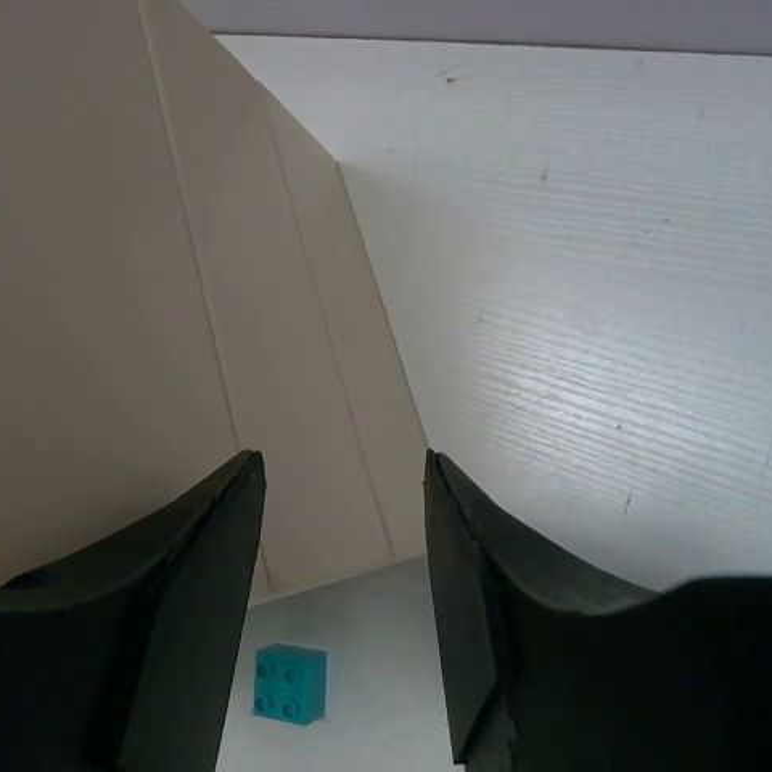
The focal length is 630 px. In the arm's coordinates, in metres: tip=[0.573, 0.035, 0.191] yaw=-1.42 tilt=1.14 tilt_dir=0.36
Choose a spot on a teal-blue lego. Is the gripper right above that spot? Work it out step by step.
Teal-blue lego: pixel (290, 671)
Going straight down, the gripper lands at: (503, 499)
Error right in the image ≈ -0.107 m
Error up in the image ≈ -0.084 m
Image right, in the arm's axes = (cos(yaw), sin(yaw)) = (cos(-1.42), sin(-1.42)) = (0.150, -0.989)
Image up, in the arm's axes = (-sin(yaw), cos(yaw)) = (0.989, 0.150)
Move = error right * image right + error up * image up = -0.107 * (0.150, -0.989) + (-0.084) * (0.989, 0.150) = (-0.099, 0.093) m
New position = tip + move = (0.573, 0.035) + (-0.099, 0.093) = (0.474, 0.128) m
Distance to move = sqrt((-0.099)^2 + 0.093^2) = 0.136 m
Lined up (within 0.02 m)? 0.136 >= 0.02, so no
